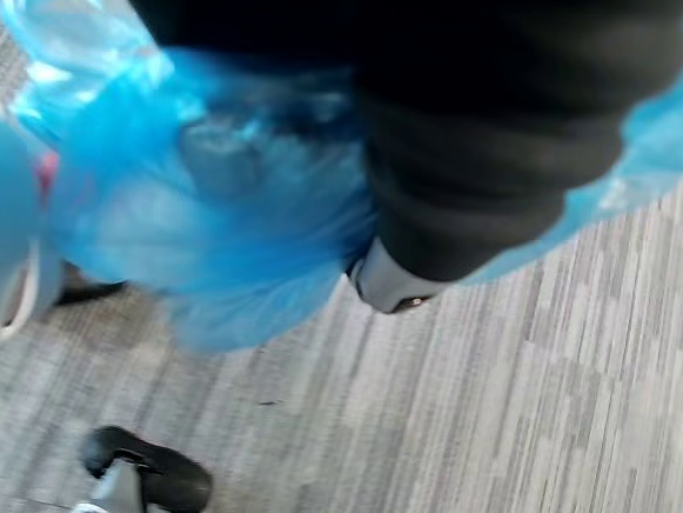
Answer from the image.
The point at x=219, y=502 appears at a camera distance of 20.1 inches.
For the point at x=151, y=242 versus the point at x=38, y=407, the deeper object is the point at x=38, y=407.
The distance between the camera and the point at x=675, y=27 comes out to 1.9 inches.
